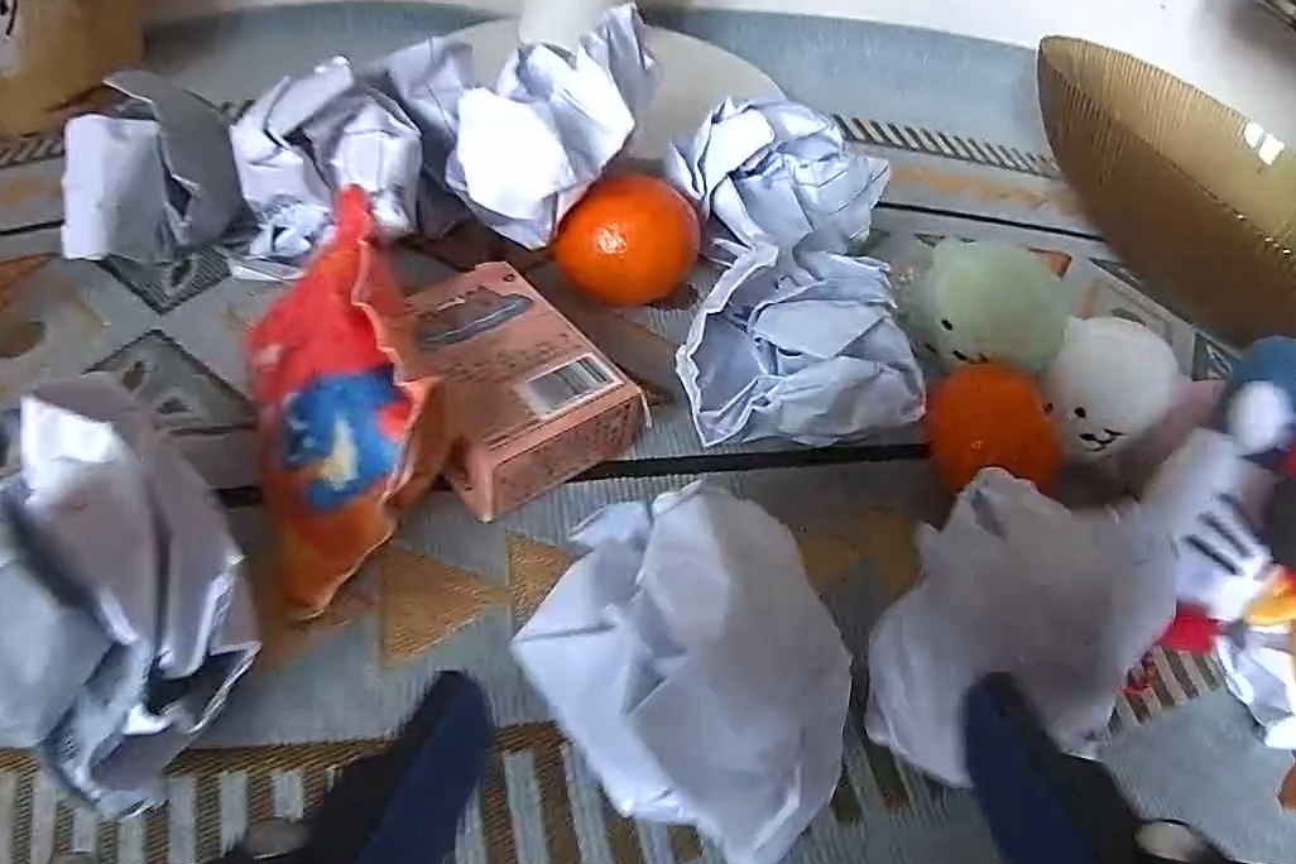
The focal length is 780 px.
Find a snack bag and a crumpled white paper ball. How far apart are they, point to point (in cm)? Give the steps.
Snack bag: pixel (337, 420), depth ≈ 12.7 cm
Crumpled white paper ball: pixel (691, 672), depth ≈ 9.7 cm
Offset in the image plane ≈ 7.4 cm
Depth offset = 12.7 - 9.7 = 3.0 cm
Total distance = sqrt(offset in the image plane^2 + depth offset^2) = sqrt(7.4^2 + 3.0^2) = 8.0 cm
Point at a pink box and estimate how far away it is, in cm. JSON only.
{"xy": [527, 382], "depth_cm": 16.0}
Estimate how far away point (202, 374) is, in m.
0.165
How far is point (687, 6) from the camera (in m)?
0.366
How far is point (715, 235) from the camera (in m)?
0.224
